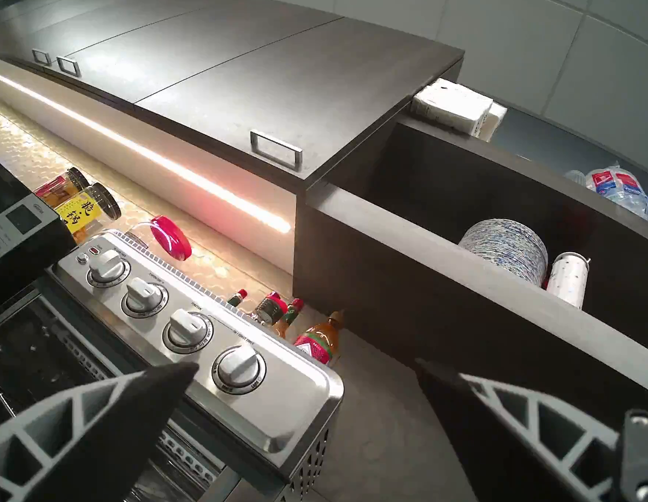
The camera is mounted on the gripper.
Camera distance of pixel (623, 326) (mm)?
Roughly 797 millimeters from the viewpoint.
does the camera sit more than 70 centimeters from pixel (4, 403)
nope
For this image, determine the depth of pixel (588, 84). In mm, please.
Approximately 1469 millimeters.
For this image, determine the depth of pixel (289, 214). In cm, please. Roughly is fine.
Around 71 centimeters.
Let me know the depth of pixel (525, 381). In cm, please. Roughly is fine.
It's about 57 centimeters away.
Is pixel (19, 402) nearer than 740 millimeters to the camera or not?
yep
